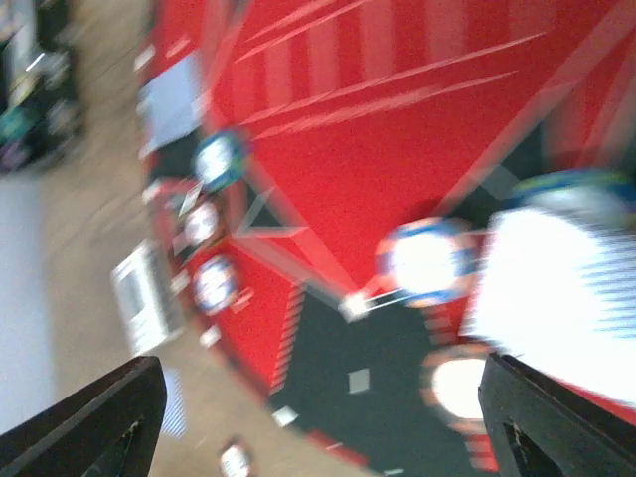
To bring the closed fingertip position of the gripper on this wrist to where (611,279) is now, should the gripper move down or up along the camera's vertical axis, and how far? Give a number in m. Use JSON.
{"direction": "up", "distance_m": 0.020}

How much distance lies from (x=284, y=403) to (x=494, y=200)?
0.195 meters

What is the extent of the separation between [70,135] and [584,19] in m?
0.511

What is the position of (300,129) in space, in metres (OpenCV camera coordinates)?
(-0.010, -0.069, 0.244)

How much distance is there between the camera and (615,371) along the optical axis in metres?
0.142

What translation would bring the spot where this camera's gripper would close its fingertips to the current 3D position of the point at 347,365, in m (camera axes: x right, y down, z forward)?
(0.017, 0.042, 0.138)

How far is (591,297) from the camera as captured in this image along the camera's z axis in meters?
0.142

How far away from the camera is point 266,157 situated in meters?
0.265

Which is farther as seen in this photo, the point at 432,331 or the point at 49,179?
the point at 49,179

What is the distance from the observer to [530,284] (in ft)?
0.506

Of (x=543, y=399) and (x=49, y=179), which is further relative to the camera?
(x=49, y=179)

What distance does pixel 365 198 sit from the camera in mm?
217

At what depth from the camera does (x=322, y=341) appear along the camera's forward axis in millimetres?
245

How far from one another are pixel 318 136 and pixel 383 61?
0.184 ft

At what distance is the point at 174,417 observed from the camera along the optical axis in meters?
0.379

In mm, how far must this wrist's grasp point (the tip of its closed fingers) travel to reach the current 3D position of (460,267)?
99

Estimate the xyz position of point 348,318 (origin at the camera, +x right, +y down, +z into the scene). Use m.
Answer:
(0.019, 0.048, 0.231)

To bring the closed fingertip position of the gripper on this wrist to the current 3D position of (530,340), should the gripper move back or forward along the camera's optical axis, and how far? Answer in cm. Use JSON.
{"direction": "forward", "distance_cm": 6.2}

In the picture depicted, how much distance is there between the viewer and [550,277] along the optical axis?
0.149 metres

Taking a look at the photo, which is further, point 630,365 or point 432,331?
point 432,331

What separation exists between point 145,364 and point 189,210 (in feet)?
0.792

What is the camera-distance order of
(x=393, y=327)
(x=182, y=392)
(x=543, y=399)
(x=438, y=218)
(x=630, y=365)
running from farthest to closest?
(x=182, y=392) → (x=393, y=327) → (x=438, y=218) → (x=630, y=365) → (x=543, y=399)

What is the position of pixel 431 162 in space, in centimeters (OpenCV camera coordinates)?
(5.7, -3.7, 19.1)

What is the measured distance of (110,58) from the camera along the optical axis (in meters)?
0.414

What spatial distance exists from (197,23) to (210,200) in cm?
14.4

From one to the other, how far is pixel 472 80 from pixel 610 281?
0.101 m

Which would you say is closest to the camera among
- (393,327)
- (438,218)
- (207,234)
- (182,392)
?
(438,218)
